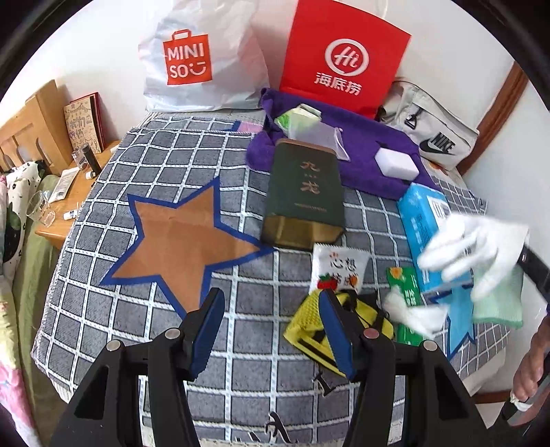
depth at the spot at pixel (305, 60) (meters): 0.29
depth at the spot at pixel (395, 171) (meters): 0.32
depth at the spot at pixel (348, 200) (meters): 0.29
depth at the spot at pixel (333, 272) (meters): 0.22
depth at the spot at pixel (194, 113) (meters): 0.34
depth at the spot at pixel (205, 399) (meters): 0.15
